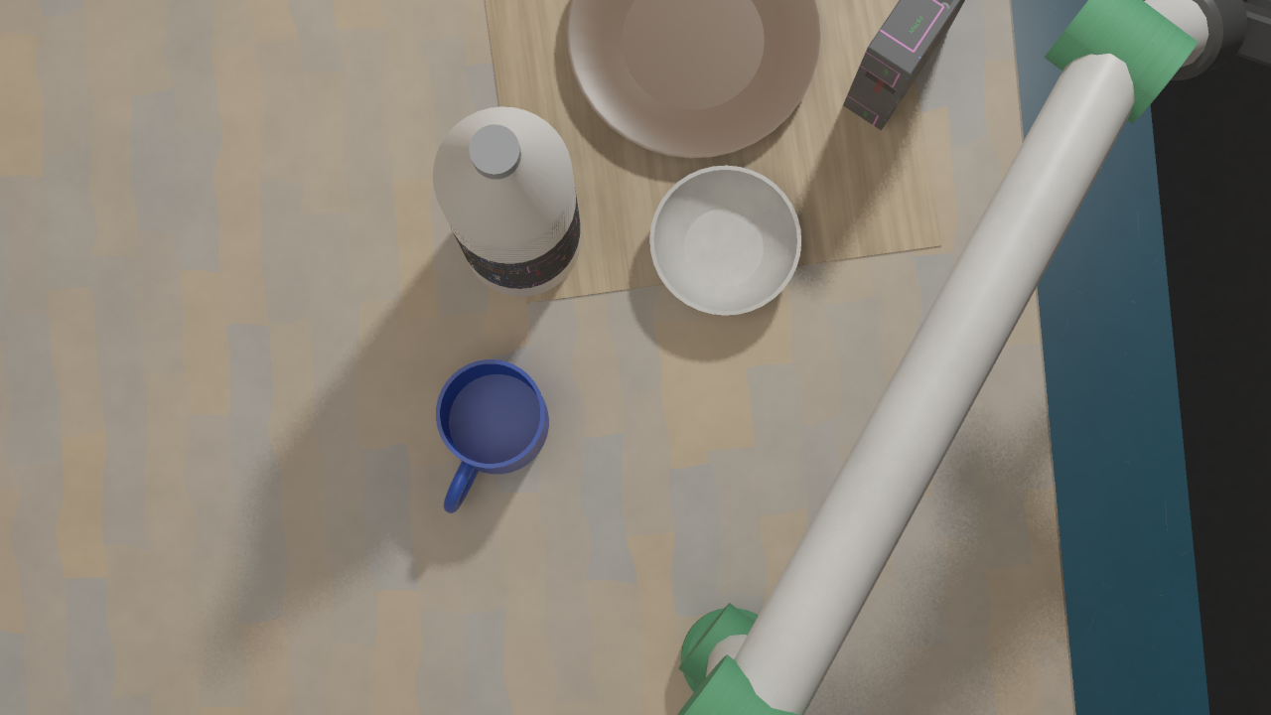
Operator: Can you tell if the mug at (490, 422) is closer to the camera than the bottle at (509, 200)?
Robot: Nope.
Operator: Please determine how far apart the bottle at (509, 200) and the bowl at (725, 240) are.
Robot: Estimated: 0.30 m.
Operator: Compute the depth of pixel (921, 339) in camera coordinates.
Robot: Its depth is about 1.07 m.
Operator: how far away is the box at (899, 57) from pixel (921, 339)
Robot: The distance is about 0.38 m.
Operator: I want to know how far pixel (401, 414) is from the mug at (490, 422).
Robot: Close to 0.07 m.
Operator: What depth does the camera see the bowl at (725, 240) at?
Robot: I'd estimate 1.55 m.
